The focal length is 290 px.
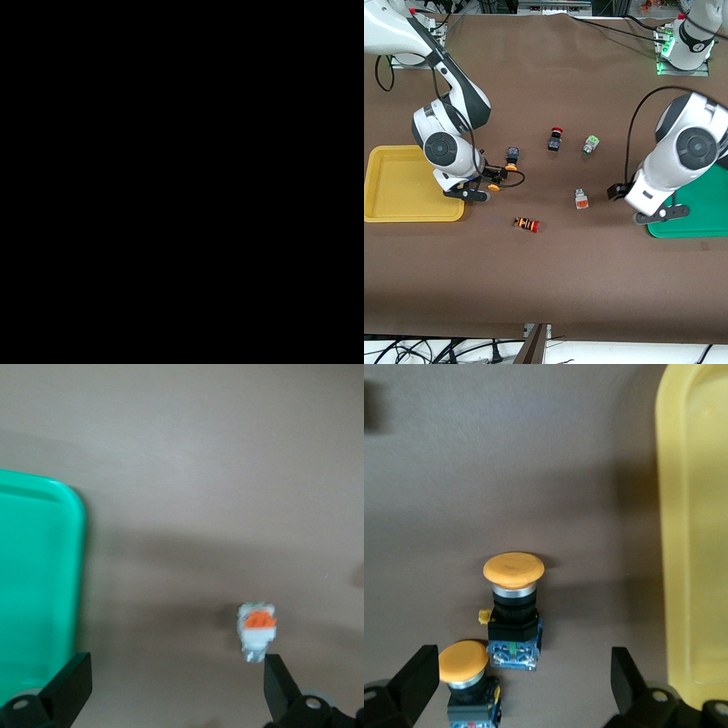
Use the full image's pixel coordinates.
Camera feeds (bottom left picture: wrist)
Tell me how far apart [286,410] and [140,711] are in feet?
1.338

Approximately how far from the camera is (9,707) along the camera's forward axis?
104mm

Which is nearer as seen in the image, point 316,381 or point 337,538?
point 316,381

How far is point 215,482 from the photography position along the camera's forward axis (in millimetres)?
329

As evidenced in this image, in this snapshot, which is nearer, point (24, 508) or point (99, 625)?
point (24, 508)

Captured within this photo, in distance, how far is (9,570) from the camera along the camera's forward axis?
1.121ft

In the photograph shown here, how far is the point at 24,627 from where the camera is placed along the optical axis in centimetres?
35.5

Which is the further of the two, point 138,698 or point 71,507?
point 138,698

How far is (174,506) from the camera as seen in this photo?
0.334m

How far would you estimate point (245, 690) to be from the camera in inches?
15.00

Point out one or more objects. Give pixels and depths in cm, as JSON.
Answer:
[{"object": "white orange-faced button", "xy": [257, 630], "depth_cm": 34.6}]

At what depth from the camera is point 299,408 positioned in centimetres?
31.8

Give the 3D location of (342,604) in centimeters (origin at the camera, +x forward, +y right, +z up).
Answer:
(36.3, 20.5, -7.5)

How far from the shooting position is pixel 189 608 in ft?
1.177

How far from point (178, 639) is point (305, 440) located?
0.279m

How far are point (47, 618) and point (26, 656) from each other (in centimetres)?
5.9

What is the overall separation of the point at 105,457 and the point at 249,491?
0.164 metres

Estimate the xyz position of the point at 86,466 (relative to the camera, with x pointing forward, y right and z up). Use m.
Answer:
(0.323, -0.103, 0.086)
